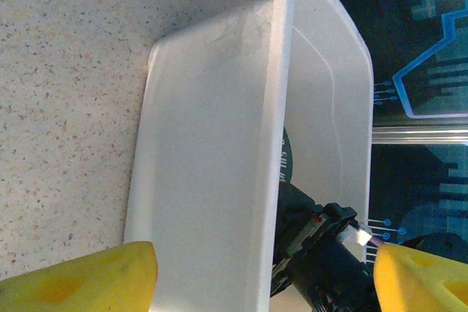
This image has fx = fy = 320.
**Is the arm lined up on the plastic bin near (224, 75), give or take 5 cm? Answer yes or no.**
yes

